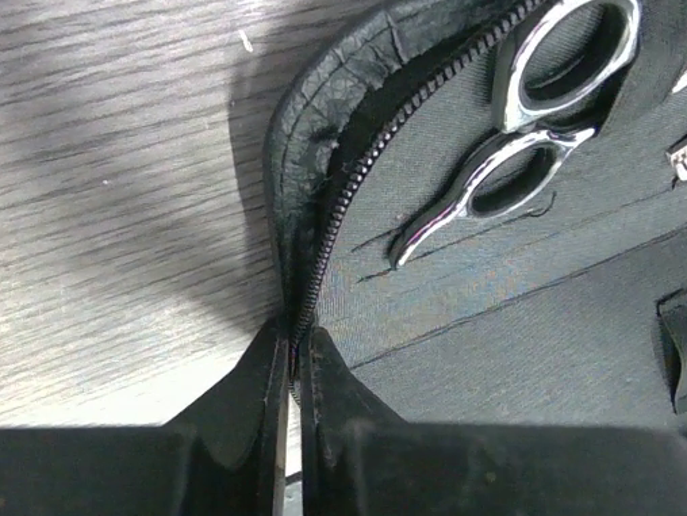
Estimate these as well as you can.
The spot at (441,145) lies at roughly 123 millimetres from the camera.
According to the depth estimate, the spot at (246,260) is 127 millimetres from the camera.
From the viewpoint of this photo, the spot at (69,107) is 85 millimetres away.
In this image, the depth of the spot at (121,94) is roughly 87 millimetres.
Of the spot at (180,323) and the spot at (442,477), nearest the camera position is the spot at (442,477).
